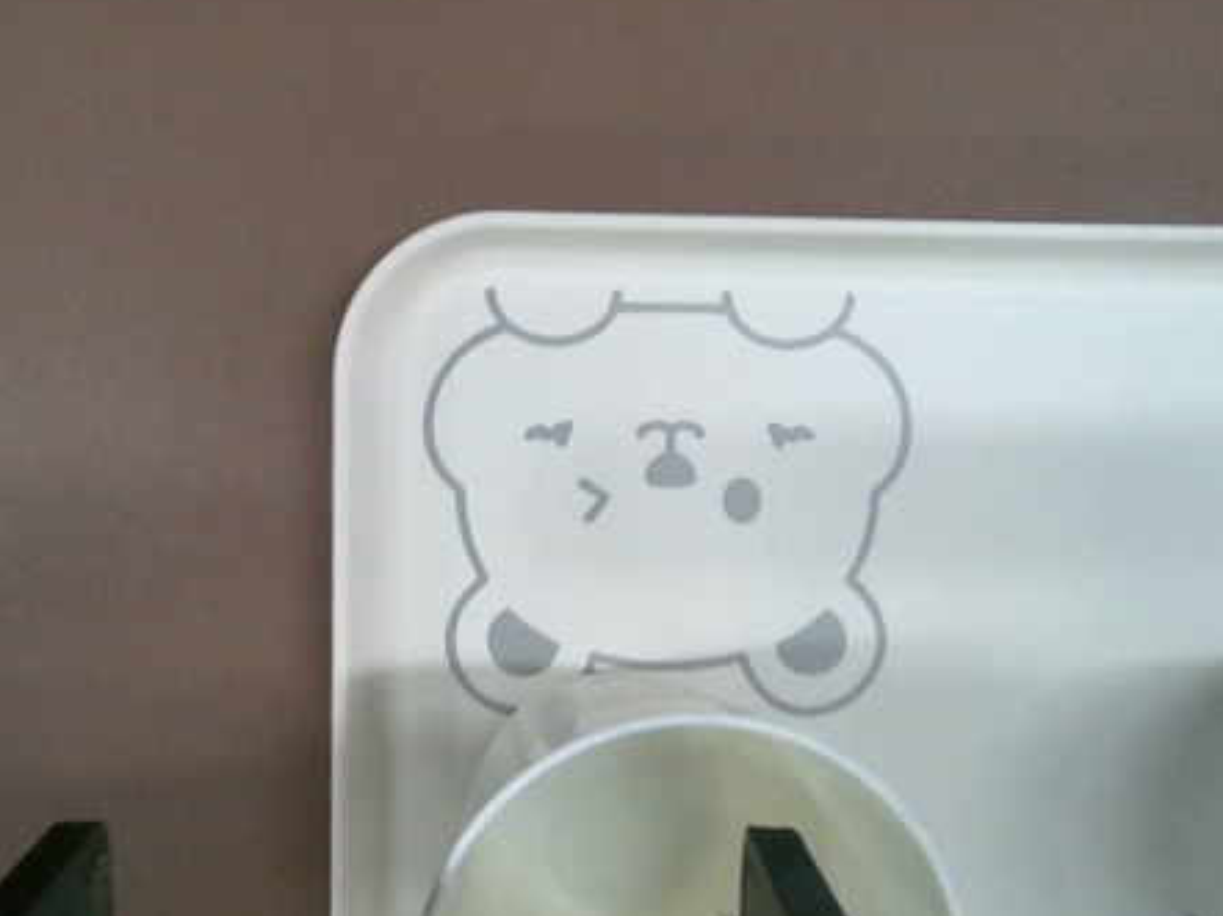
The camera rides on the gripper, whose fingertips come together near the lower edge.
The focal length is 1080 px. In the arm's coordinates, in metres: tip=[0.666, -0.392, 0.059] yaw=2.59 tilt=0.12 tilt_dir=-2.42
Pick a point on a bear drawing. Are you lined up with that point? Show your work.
Bear drawing: pixel (665, 491)
Where the gripper would land: (425, 885)
Offset right in the picture ≈ 0.050 m
Offset up in the picture ≈ 0.060 m
Picture right, in the arm's axes = (cos(yaw), sin(yaw)) = (cos(2.59), sin(2.59)) = (-0.852, 0.524)
Picture up, in the arm's axes = (-sin(yaw), cos(yaw)) = (-0.524, -0.852)
Move = offset right · picture right + offset up · picture up = 0.050 · (-0.852, 0.524) + 0.060 · (-0.524, -0.852) = (-0.074, -0.025) m
Target = tip + move = (0.666, -0.392) + (-0.074, -0.025) = (0.592, -0.417) m
Length of the move = √((-0.074)² + (-0.025)²) = 0.078 m
Lined up (within 0.02 m)? 0.078 ≥ 0.02, so no
